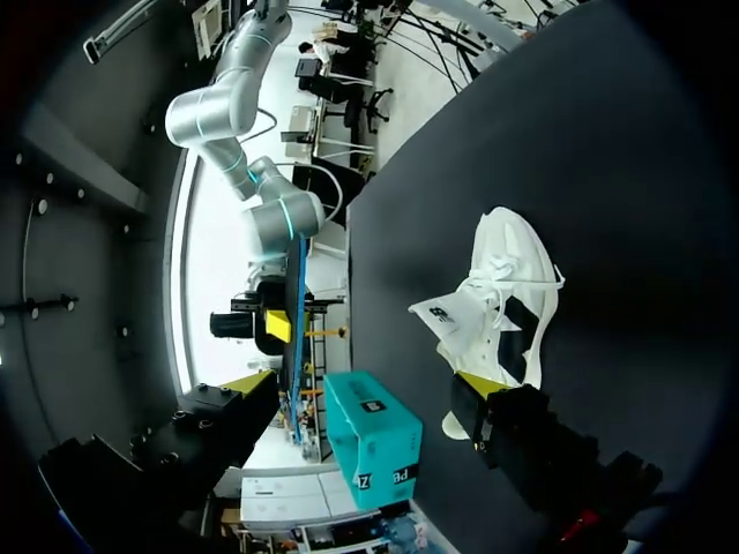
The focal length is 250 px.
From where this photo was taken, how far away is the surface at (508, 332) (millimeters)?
224 mm
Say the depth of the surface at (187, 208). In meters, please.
2.663 m
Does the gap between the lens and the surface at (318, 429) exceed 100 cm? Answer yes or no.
yes
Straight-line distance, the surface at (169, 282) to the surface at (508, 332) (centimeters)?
330.1 cm
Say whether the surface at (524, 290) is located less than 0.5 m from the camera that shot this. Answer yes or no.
yes
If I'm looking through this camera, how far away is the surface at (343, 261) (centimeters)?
344.8 cm
